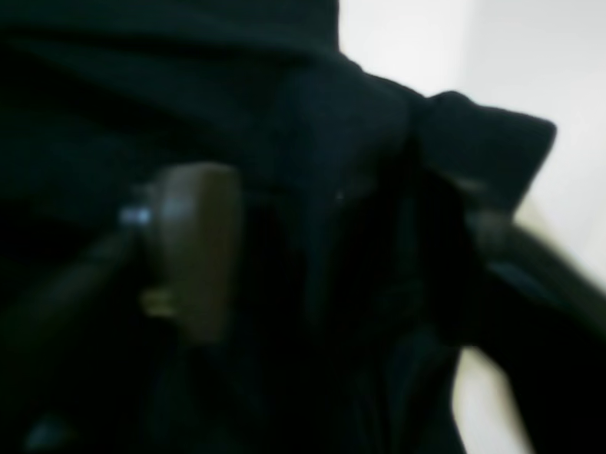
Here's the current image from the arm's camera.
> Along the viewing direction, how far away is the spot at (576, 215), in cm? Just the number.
17.9
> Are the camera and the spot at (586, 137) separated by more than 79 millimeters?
yep
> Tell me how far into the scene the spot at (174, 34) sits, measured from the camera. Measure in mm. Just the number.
137
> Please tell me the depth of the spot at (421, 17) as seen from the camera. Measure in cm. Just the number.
17.1
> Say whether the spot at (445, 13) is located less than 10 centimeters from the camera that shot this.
nope
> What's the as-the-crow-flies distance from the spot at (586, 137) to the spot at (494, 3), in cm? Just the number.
7.2
